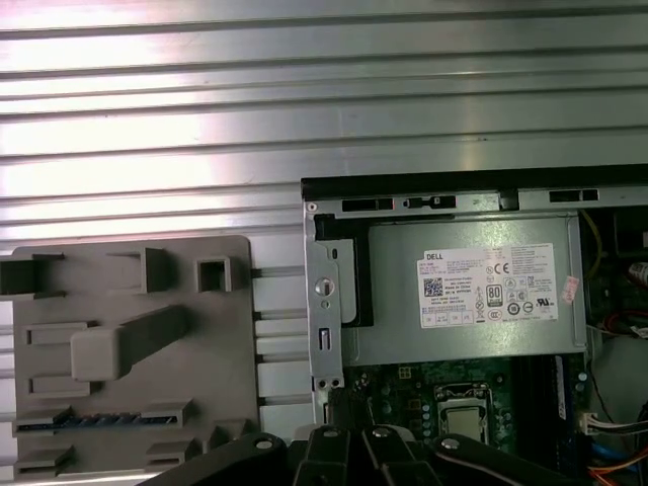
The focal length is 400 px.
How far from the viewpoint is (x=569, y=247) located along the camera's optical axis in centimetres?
22.2

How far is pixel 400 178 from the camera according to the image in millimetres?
210

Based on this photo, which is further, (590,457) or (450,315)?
(590,457)

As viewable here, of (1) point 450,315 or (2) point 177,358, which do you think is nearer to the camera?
(1) point 450,315

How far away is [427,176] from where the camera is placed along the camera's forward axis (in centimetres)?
21.0

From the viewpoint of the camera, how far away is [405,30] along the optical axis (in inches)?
15.17

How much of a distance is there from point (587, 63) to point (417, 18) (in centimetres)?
17.2

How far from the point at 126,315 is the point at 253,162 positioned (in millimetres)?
184

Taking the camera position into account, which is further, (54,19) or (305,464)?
(54,19)

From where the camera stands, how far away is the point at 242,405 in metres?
0.366

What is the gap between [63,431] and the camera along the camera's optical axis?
342 mm

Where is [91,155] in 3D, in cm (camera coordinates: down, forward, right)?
(-8.8, 37.7, -21.9)

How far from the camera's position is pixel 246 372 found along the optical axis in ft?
1.207

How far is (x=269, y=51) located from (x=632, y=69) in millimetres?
354

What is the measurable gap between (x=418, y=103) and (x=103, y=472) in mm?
451

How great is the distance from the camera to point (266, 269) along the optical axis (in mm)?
376

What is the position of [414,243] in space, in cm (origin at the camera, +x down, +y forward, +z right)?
(-0.3, 22.0, 5.0)

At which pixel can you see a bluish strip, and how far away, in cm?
(102,417), 35.5 cm
